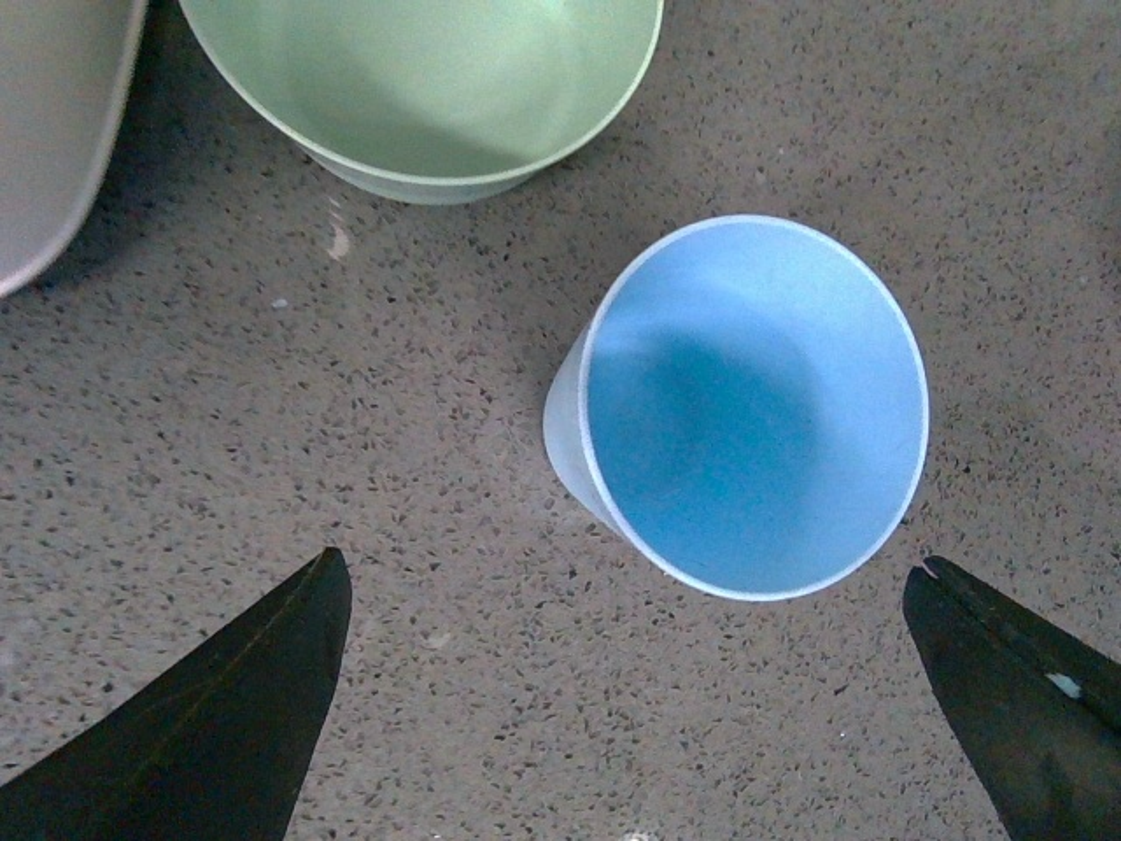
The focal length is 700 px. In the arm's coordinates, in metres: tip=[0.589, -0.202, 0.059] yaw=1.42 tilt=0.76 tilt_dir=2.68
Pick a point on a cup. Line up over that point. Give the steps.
Cup: pixel (803, 463)
Spot straight below the gripper: (476, 570)
Offset right in the image ≈ 0.067 m
Offset up in the image ≈ 0.027 m
Image right, in the arm's axes = (cos(yaw), sin(yaw)) = (cos(1.42), sin(1.42)) = (0.150, 0.989)
Image up, in the arm's axes = (-sin(yaw), cos(yaw)) = (-0.989, 0.150)
Move = offset right × image right + offset up × image up = 0.067 × (0.150, 0.989) + 0.027 × (-0.989, 0.150) = (-0.017, 0.070) m
Goal = tip + move = (0.589, -0.202) + (-0.017, 0.070) = (0.572, -0.132) m
Distance to move = √((-0.017)² + 0.070²) = 0.072 m
Lined up to begin with (within 0.02 m)? 0.072 ≥ 0.02, so no
